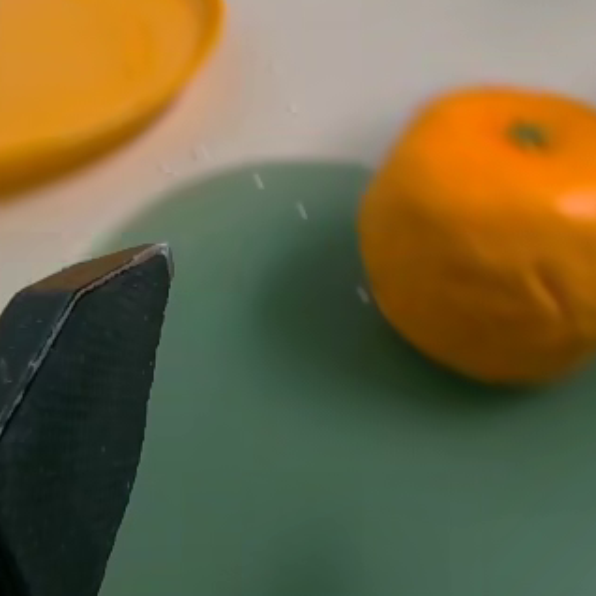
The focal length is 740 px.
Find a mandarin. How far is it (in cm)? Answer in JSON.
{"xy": [506, 229], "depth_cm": 15.0}
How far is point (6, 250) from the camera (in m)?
0.206
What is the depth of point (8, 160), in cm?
21.6
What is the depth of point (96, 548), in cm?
7.2
